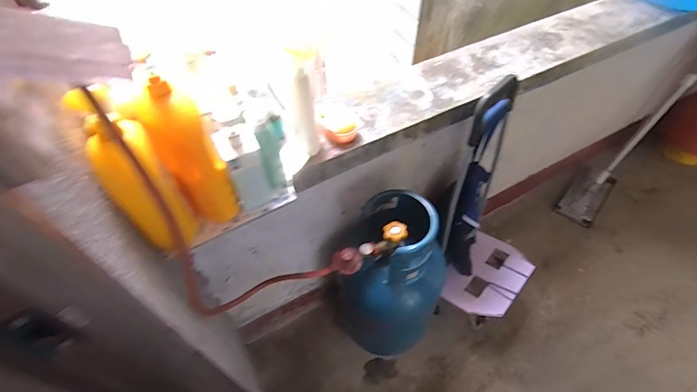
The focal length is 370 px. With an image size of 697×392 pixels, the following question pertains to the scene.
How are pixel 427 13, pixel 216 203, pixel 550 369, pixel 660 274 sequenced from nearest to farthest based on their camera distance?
pixel 216 203
pixel 550 369
pixel 660 274
pixel 427 13

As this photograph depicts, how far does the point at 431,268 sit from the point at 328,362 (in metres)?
0.586

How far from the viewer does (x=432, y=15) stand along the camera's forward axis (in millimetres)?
2151

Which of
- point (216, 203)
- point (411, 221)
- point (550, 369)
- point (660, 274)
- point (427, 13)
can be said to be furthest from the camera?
point (427, 13)

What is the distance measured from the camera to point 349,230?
113.6 cm

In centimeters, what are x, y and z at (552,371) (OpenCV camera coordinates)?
(72.0, 61.8, 129.7)

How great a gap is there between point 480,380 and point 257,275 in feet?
2.745

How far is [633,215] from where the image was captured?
5.319 feet

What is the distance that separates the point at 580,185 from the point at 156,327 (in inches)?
69.58

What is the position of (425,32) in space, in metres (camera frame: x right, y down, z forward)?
(0.470, -0.993, 2.233)

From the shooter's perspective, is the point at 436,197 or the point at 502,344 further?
the point at 502,344

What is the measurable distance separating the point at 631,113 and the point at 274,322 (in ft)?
5.508

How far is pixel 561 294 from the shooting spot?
1.427 meters

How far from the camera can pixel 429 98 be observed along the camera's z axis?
88.8 centimetres

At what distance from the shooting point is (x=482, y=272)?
4.265ft

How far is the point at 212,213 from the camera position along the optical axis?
2.149 feet

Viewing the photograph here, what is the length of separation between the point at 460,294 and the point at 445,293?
5.0 centimetres

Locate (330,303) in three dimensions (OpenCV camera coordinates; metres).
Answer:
(-0.068, 0.400, 1.366)

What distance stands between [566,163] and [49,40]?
6.317 feet

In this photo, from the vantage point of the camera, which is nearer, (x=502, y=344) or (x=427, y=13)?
(x=502, y=344)

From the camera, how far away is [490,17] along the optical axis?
2.255m

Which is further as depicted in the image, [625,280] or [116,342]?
[625,280]

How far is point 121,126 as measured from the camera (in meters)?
0.483
